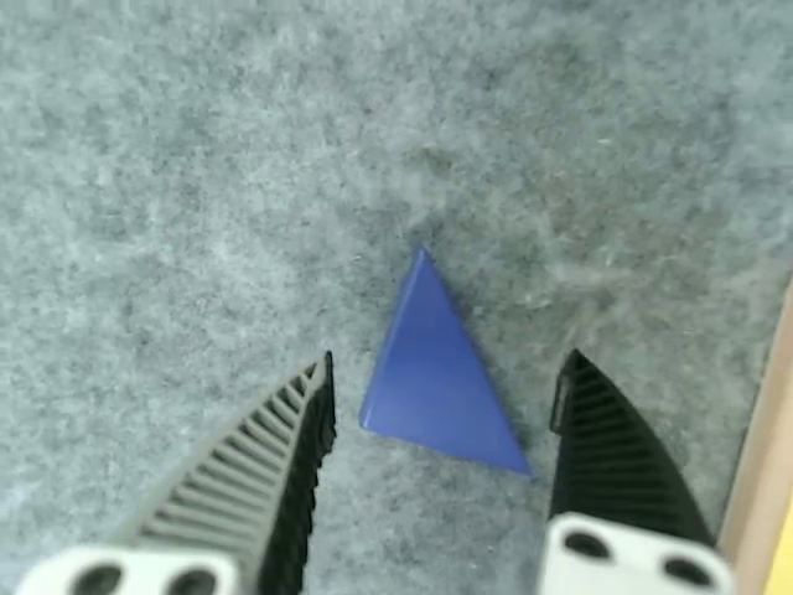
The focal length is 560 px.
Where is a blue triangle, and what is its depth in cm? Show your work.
Location: (430, 396)
Opposite edges: (359, 416), (478, 359)
Size in the image = sqrt((478 - 359)^2 + (416 - 359)^2) = 132 px
True size: about 3.4 cm
Depth = focal length * true size / size in the image = 560 * 3.4 / 132 = 14.4 cm
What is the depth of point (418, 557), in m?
0.16
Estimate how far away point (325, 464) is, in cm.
15.4
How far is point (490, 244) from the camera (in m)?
0.14
